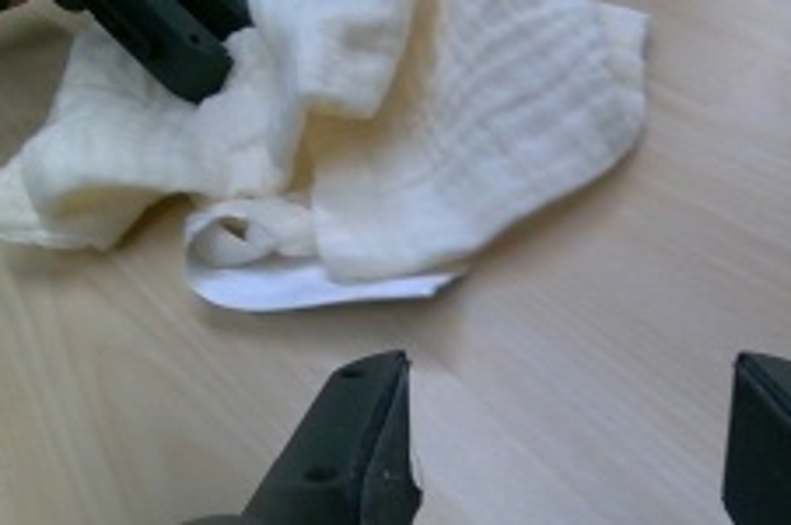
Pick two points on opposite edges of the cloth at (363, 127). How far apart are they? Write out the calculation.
Physical size ≈ 16.7 cm
Endpoints: (43, 127), (638, 127)
Apparent size = 638 − 43 = 595 px
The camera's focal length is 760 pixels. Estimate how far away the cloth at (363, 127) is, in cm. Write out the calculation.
Distance = focal length × physical size ÷ apparent size = 760 × 16.7 ÷ 595 = 21.3 cm
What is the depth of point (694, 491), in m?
0.139
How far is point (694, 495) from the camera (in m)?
0.139
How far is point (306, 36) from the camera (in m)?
0.207
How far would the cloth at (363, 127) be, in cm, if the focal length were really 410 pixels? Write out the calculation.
Distance = focal length × physical size ÷ apparent size = 410 × 16.7 ÷ 595 = 11.5 cm
